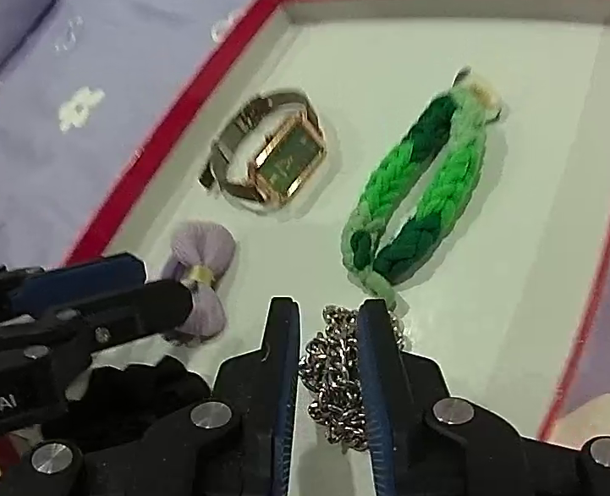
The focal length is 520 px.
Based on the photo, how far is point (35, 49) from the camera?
475 mm

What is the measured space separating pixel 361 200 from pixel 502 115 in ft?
0.210

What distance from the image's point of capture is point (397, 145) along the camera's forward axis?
19.0 cm

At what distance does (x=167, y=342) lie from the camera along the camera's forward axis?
0.209 m

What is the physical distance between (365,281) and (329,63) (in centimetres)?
13.1

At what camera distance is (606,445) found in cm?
7.0

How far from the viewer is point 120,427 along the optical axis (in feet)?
0.571

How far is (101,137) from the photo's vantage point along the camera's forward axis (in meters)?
0.318

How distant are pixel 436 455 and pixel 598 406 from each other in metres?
0.073

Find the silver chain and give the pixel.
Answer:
(336, 377)

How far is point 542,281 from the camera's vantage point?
148mm

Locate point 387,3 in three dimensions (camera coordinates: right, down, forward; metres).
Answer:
(0.042, -0.122, 0.240)

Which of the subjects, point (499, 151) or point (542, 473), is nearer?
point (542, 473)

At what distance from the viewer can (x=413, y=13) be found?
0.772 feet

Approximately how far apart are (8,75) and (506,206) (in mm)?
531

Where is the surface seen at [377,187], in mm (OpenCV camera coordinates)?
(26, -22, 185)

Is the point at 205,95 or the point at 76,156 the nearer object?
the point at 205,95

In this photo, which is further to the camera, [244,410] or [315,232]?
[315,232]
